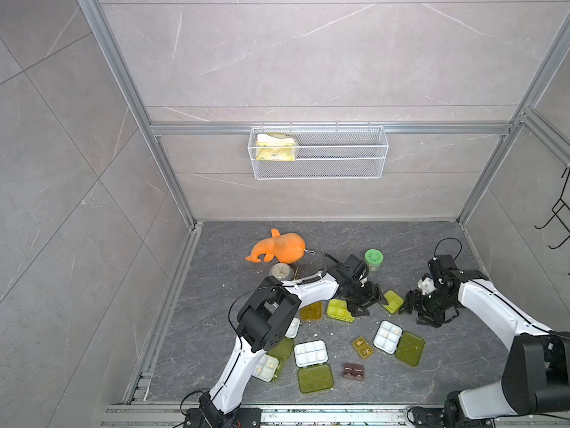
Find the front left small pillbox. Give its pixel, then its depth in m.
(267, 367), 0.837 m
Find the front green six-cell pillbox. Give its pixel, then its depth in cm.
(315, 373), 83.7 cm
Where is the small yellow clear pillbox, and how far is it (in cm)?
(360, 343), 87.4 cm
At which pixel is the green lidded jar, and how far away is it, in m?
(373, 258), 1.040 m
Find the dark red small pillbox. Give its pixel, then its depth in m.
(351, 372), 0.832 m
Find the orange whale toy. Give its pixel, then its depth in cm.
(288, 248), 103.7 cm
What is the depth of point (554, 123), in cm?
80.9
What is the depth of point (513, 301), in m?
0.980
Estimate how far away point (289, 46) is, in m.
0.763
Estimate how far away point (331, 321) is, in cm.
93.7
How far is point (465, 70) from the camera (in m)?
0.821
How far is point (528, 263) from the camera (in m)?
0.915
